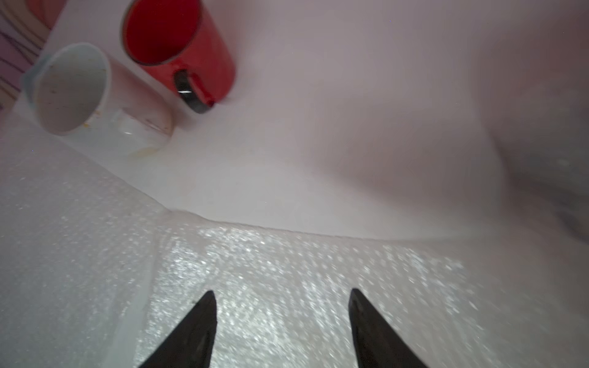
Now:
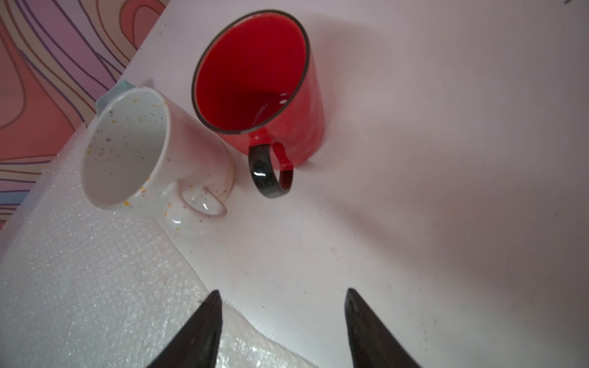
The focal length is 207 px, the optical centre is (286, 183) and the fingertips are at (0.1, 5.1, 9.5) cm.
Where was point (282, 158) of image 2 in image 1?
[202, 89]
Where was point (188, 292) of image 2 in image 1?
[150, 213]
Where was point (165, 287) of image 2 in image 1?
[129, 216]
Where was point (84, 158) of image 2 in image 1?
[35, 106]
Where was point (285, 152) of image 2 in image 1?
[203, 84]
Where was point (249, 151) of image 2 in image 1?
[173, 80]
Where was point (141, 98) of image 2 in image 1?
[77, 53]
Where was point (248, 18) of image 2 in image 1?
out of view
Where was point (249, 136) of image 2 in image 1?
[169, 65]
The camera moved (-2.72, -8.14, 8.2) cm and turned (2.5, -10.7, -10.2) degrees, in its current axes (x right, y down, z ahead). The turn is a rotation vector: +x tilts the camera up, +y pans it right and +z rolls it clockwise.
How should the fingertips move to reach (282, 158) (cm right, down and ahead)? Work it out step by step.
In image 1: (202, 89)
Lens distortion: small, but non-square pixels can throw off triangulation
Depth by eye ≈ 15.3 cm
Right of the camera = (x - centre x) × depth / focal length = (282 - 286) × 15.3 / 207 = -0.3 cm
Down from the camera = (y - centre y) × depth / focal length = (158 - 183) × 15.3 / 207 = -1.8 cm
Offset = (right, down, depth) - fingertips = (-0.3, -1.8, 15.3) - (0.1, 5.1, 9.5) = (-0.4, -6.9, 5.8) cm
Between the fingers? no
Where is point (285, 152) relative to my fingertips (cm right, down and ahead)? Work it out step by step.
In image 1: (203, 84)
Lens distortion: small, but non-square pixels can throw off triangulation
Depth by eye ≈ 15.4 cm
Right of the camera = (x - centre x) × depth / focal length = (285 - 286) × 15.4 / 207 = -0.1 cm
Down from the camera = (y - centre y) × depth / focal length = (152 - 183) × 15.4 / 207 = -2.3 cm
Offset = (right, down, depth) - fingertips = (-0.1, -2.3, 15.4) - (0.1, 5.1, 9.5) = (-0.2, -7.4, 5.9) cm
Between the fingers? no
